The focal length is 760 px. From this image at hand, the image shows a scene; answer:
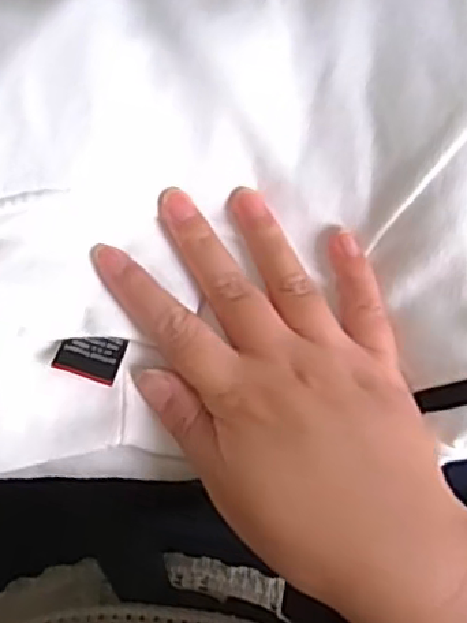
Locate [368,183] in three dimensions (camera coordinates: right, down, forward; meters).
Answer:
(0.053, -0.052, 0.312)

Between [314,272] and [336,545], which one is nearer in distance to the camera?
[336,545]

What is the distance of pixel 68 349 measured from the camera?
29.2 centimetres

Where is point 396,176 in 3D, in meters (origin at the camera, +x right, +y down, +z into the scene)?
(0.063, -0.054, 0.308)

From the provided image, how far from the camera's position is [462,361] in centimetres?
30.8

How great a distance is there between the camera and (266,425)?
0.280m

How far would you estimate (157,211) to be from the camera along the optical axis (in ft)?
1.008

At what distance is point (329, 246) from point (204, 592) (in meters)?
0.216

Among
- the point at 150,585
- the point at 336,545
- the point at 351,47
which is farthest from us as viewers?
the point at 150,585

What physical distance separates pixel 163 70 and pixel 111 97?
0.078 ft

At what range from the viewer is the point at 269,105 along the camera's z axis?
304mm

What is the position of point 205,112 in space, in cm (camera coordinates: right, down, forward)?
(-1.1, -8.0, 29.8)

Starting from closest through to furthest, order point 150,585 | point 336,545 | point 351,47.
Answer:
point 336,545 → point 351,47 → point 150,585

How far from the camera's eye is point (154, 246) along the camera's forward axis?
0.305 m

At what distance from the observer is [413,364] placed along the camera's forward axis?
31.6 cm

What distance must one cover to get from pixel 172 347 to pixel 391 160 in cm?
11.4

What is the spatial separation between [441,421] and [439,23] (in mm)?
155

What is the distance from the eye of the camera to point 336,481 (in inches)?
10.75

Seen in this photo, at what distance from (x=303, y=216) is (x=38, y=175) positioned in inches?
4.31

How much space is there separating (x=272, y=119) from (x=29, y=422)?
0.153m

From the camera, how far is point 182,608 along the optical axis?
1.343ft

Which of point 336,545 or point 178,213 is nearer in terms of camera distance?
point 336,545

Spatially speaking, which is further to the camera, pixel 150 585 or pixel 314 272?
pixel 150 585
